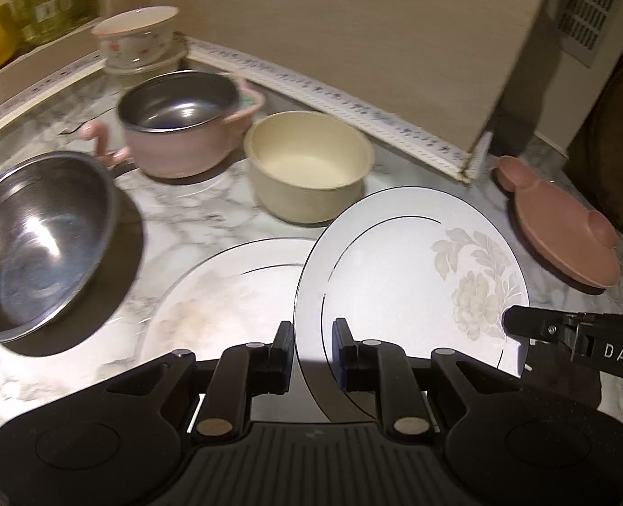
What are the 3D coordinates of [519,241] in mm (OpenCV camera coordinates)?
(248, -13, 346)

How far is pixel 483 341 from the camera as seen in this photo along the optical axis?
0.590 ft

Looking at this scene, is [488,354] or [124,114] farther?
[124,114]

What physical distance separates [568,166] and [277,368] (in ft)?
2.08

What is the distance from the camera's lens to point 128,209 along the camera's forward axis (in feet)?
0.94

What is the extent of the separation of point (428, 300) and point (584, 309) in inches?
11.46

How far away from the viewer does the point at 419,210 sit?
189 mm

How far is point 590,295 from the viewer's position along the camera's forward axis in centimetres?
31.6

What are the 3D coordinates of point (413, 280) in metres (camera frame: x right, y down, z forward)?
(0.057, 0.016, 0.183)

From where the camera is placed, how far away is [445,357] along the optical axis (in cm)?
9.2

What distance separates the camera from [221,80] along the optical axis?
31.4cm

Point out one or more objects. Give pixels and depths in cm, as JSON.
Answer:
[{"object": "flowered plate", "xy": [411, 280], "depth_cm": 18.3}, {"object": "steel bowl", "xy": [29, 244], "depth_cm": 24.2}]

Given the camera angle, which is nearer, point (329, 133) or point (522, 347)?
point (522, 347)

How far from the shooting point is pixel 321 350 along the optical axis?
0.513 ft

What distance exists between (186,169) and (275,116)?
0.324ft

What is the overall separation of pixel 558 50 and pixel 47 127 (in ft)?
2.40

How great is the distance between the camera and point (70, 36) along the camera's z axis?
0.949 feet
